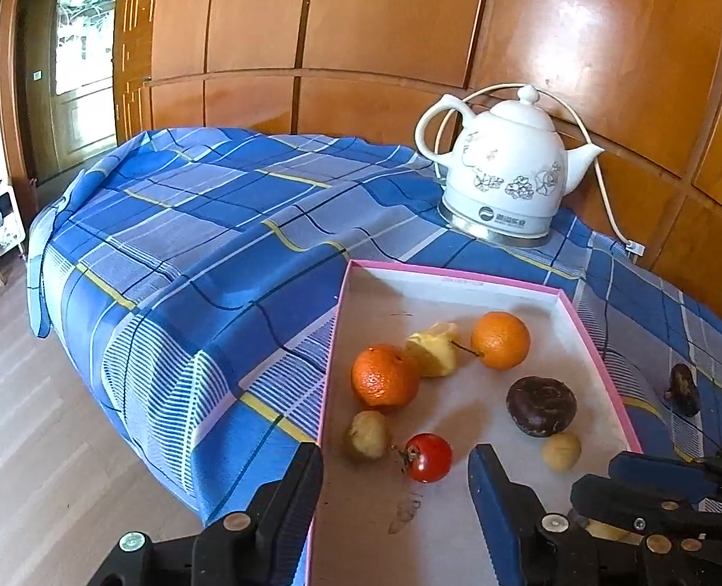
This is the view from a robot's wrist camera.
Is the surface at <503, 427> located more distant from the camera compared to the surface at <422, 481>? Yes
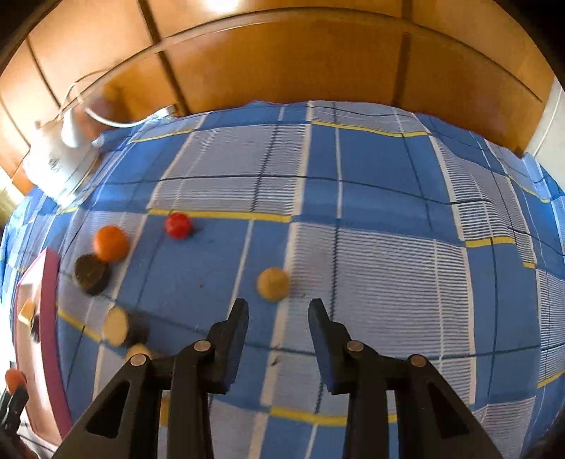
Is the surface at <235, 284> located more distant from the camera compared to the surface at <198, 159>? No
